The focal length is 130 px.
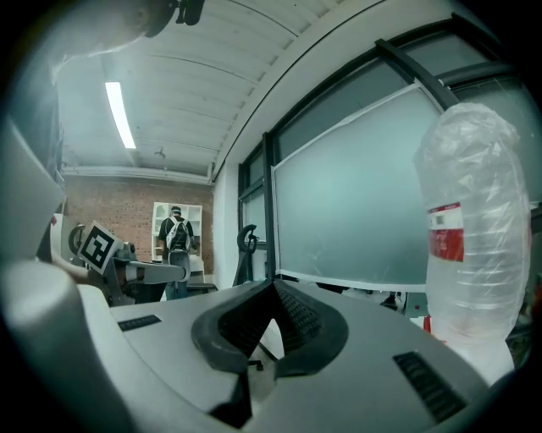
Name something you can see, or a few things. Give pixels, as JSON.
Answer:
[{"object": "backpack", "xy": [175, 237]}]

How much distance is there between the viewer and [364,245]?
0.71 metres

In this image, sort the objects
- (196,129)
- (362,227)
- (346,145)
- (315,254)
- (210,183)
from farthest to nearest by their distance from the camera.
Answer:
(210,183) > (196,129) > (315,254) > (346,145) > (362,227)

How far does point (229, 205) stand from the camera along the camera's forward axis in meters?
2.18

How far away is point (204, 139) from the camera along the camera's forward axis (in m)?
1.95

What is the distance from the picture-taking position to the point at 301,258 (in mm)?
1141

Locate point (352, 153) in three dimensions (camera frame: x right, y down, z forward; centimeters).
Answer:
(57.0, -46.0, 78.2)

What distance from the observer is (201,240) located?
265.7 centimetres

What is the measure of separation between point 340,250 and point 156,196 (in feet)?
11.33

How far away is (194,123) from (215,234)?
2.12 meters

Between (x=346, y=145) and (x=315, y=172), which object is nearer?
(x=346, y=145)

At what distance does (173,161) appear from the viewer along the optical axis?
230.6 centimetres

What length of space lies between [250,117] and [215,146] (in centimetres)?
111.6

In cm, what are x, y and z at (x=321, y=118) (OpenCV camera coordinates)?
(47.6, -98.5, 104.9)

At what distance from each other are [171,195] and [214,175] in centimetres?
111.3

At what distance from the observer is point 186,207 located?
8.085 feet

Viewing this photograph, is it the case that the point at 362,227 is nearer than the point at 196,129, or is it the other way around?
the point at 362,227

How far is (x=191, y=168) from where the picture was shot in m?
2.72
